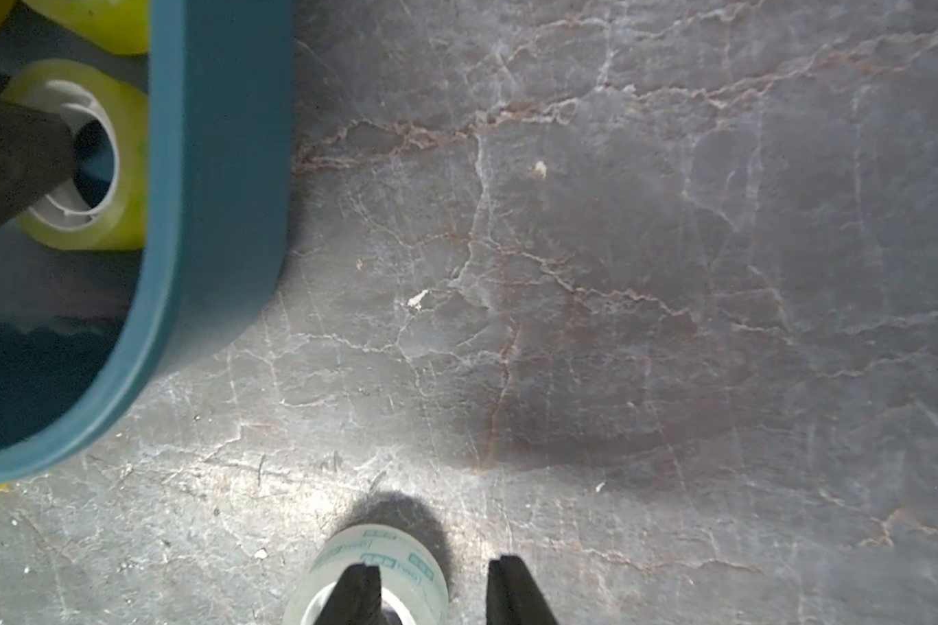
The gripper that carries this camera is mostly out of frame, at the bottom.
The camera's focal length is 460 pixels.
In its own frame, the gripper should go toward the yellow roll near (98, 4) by 87 mm left and 106 mm up.
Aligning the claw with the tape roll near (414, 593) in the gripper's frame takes 6 mm left and 27 mm down.
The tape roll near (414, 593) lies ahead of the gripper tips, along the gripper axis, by 21 mm.
